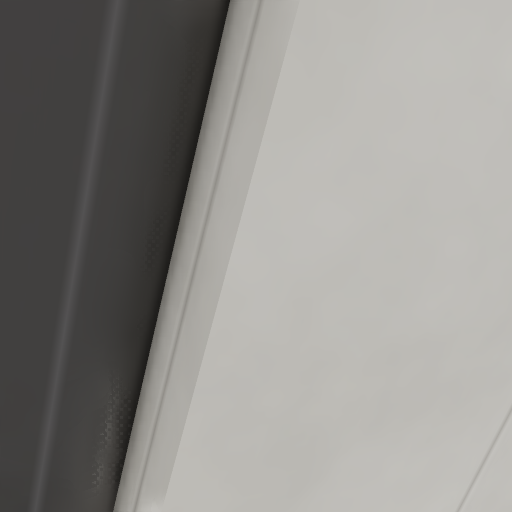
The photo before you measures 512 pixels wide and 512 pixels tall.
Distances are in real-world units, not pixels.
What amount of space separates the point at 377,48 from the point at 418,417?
0.571ft

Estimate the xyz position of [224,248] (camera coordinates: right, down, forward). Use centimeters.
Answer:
(-1.1, -0.3, 14.9)

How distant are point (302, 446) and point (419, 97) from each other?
0.149 meters

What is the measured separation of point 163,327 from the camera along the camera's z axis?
0.201 meters

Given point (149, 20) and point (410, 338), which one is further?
point (410, 338)

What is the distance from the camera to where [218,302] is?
0.149m

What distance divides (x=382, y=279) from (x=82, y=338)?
0.133m

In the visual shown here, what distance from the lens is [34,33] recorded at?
0.151 metres

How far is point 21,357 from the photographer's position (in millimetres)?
192

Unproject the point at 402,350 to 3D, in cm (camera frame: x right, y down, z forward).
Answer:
(6.5, 4.2, 19.7)

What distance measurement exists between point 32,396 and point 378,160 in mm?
179

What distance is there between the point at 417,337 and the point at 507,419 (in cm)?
11.4

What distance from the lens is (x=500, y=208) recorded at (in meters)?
0.187

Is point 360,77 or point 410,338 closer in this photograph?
point 360,77

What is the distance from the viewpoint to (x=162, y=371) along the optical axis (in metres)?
0.195

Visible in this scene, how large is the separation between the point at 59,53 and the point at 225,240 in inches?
3.47

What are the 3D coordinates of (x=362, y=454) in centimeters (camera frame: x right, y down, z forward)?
(5.2, 9.6, 21.6)

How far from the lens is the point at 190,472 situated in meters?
0.174

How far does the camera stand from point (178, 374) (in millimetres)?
176

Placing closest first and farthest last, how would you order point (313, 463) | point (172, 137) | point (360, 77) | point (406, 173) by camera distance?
point (360, 77) < point (406, 173) < point (172, 137) < point (313, 463)

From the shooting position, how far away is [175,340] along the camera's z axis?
0.603 feet

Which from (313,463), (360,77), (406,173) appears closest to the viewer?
(360,77)
